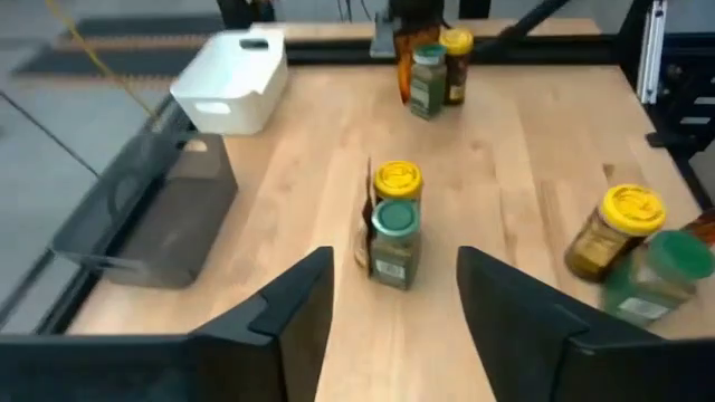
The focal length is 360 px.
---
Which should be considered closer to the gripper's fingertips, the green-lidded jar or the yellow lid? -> green-lidded jar
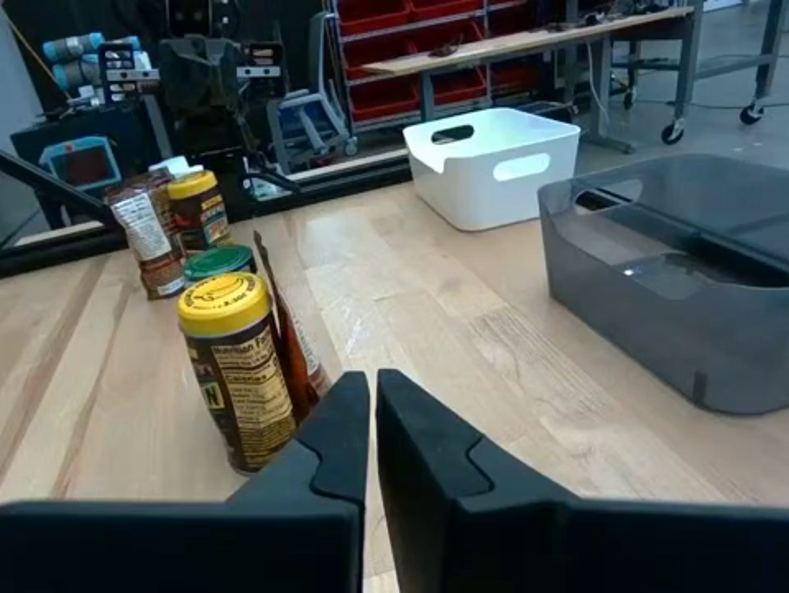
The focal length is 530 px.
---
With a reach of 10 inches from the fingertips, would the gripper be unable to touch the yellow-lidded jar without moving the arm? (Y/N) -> N
